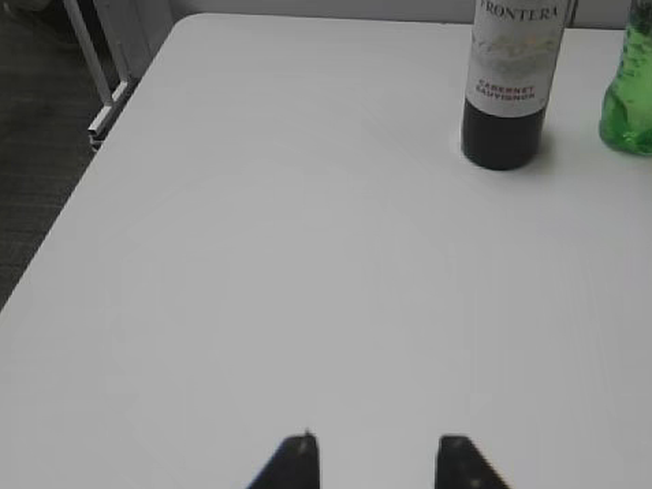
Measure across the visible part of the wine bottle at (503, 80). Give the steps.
Actual span ≈ 5.6 cm
Opposite edges: (468, 77), (550, 86)
Span in the image = √((550 − 468)² + (86 − 77)²) = 82 px
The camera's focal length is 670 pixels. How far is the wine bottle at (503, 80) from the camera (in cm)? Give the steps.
Distance = focal length × actual span ÷ span in the image = 670 × 5.6 ÷ 82 = 45.8 cm
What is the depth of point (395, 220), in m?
0.495
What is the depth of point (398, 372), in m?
0.408
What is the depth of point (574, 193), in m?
0.503
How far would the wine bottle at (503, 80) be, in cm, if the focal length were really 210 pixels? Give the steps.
Distance = focal length × actual span ÷ span in the image = 210 × 5.6 ÷ 82 = 14.3 cm
